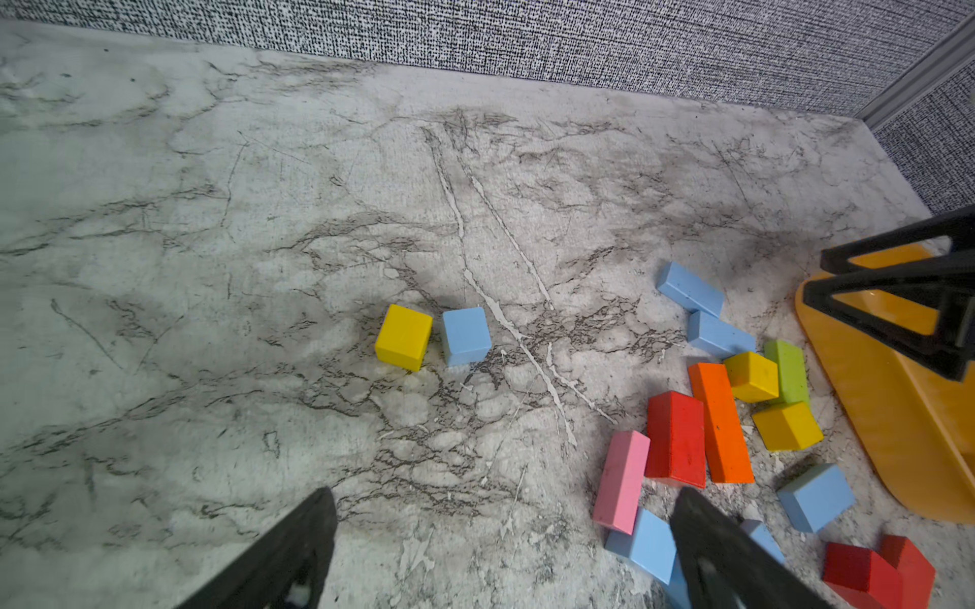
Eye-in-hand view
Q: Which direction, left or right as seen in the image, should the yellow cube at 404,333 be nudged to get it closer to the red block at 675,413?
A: right
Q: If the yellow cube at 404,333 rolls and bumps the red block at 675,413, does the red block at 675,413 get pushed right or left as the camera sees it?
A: right
